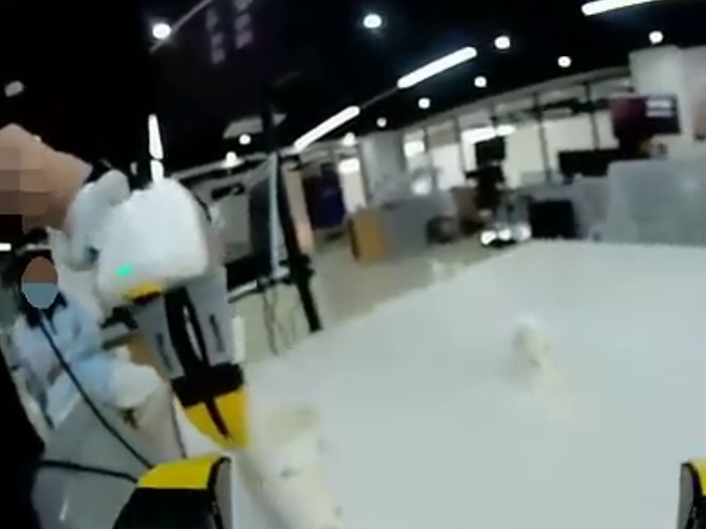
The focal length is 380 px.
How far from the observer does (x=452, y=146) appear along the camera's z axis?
5.193m

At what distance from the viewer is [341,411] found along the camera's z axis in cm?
49.7

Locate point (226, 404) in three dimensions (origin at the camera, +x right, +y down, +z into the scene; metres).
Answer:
(-0.095, 0.095, 0.254)

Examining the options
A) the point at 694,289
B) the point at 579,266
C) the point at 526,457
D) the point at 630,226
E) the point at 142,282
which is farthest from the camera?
the point at 630,226

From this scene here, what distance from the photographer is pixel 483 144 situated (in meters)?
4.777

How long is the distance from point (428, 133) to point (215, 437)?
5455mm

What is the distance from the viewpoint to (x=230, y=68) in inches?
29.86

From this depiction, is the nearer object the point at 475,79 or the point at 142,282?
the point at 142,282

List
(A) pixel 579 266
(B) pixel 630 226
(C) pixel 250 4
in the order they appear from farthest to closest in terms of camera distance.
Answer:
(B) pixel 630 226 → (A) pixel 579 266 → (C) pixel 250 4

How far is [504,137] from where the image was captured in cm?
464.1

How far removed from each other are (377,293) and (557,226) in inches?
88.60

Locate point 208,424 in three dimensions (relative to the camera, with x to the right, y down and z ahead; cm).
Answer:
(-11.2, 11.1, 25.3)

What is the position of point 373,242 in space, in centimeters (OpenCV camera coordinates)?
(28.6, -30.1, 535.8)

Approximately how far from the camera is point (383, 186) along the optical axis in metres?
5.357

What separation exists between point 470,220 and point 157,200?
17.157ft

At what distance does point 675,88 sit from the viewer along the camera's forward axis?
10.177 feet

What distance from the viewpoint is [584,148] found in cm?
440.4

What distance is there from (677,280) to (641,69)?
4.873m

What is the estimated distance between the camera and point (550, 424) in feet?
1.114

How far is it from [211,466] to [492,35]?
484.5 centimetres

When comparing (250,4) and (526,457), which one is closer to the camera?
(526,457)

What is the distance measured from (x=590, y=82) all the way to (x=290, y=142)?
434.8cm

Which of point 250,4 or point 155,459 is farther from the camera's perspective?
point 250,4
